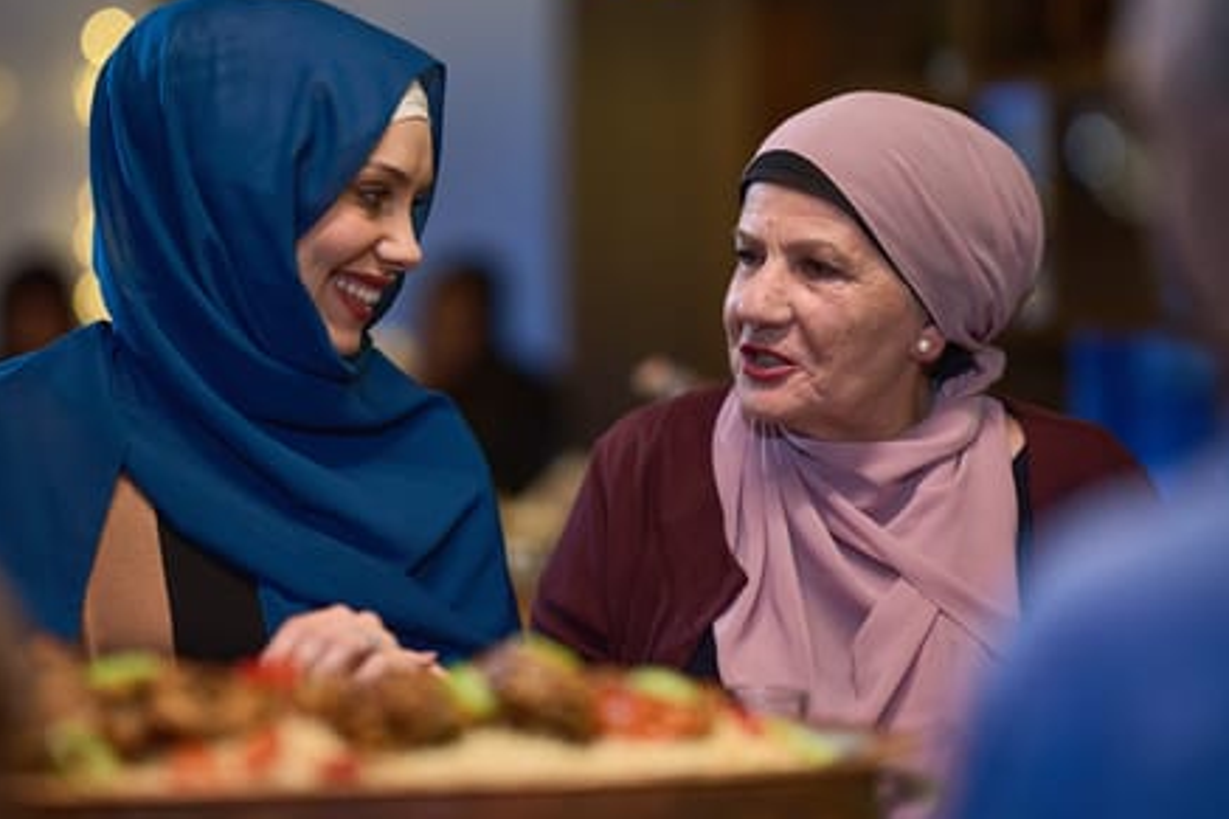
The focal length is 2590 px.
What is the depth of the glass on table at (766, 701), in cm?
213.7
